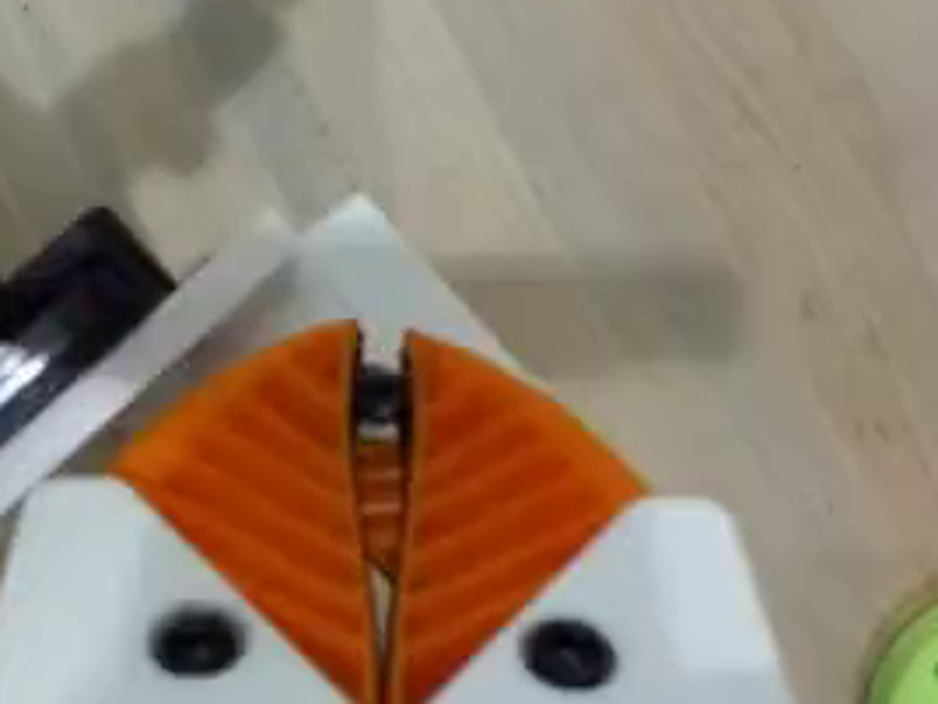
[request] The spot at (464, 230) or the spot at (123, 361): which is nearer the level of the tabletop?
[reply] the spot at (464, 230)
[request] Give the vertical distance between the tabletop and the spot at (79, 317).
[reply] approx. 18.6 centimeters
